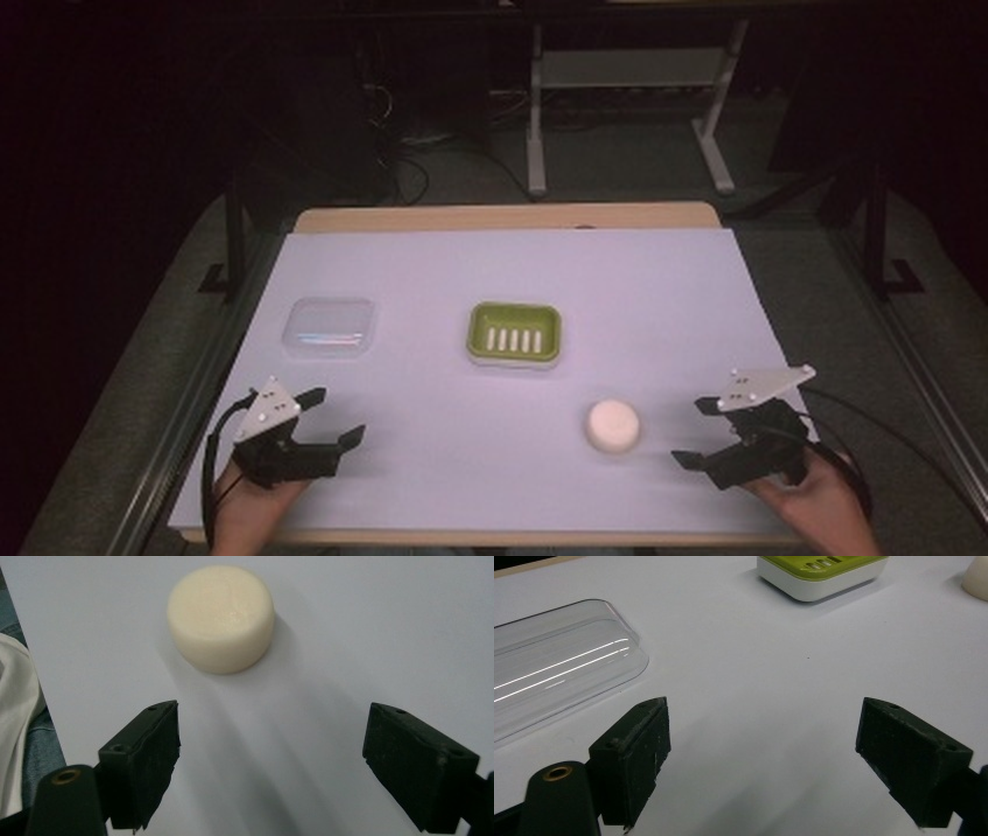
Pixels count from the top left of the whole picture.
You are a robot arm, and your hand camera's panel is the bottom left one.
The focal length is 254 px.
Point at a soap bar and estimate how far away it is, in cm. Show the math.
Pixel: (223, 617)
Edge pixels: (168, 619), (274, 619)
Span in the image = 274 - 168 = 106 px
Real span ~ 6.2 cm
Depth = focal length * real span / span in the image = 254 * 6.2 / 106 = 14.9 cm
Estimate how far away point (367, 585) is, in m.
0.192
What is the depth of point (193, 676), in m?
0.167
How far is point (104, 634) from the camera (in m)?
0.183
